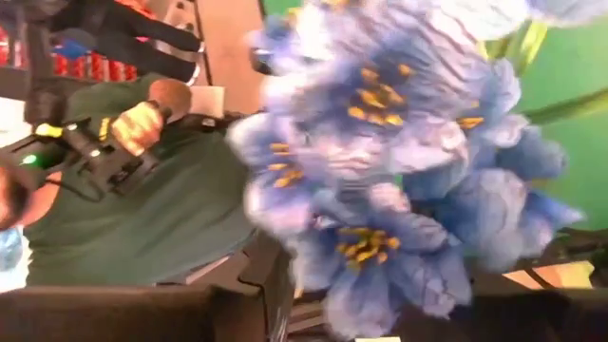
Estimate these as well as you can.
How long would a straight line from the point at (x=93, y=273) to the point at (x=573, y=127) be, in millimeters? I get 656 millimeters.
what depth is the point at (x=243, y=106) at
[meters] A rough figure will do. It's 2.17 meters away.
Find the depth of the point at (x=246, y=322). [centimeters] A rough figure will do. I'd estimate 6 centimeters.
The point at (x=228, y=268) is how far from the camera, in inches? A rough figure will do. Roughly 3 inches.
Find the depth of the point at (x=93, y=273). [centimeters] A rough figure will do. Depth: 49 centimeters.
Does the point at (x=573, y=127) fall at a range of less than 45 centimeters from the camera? Yes
